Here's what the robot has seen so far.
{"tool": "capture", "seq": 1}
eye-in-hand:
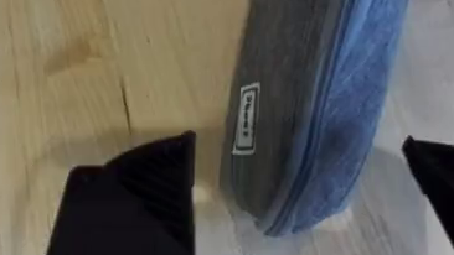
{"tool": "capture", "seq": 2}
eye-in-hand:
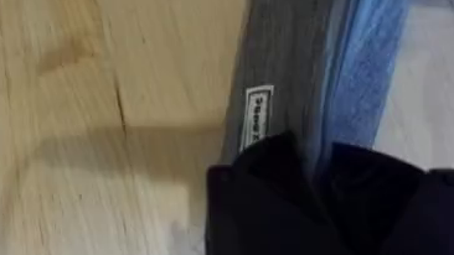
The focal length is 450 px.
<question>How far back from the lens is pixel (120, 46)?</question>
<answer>About 274 mm.</answer>
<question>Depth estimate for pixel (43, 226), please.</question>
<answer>Roughly 260 mm.</answer>
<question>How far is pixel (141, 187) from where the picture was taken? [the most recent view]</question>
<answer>The camera is 265 mm from pixel (141, 187).</answer>
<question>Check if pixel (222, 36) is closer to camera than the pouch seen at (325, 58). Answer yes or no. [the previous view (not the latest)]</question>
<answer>no</answer>
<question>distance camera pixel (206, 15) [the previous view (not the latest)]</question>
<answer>Somewhere near 286 mm.</answer>
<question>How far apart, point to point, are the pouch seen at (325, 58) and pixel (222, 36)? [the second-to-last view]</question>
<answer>I get 102 mm.</answer>
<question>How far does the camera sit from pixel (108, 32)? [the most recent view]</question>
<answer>Looks like 275 mm.</answer>
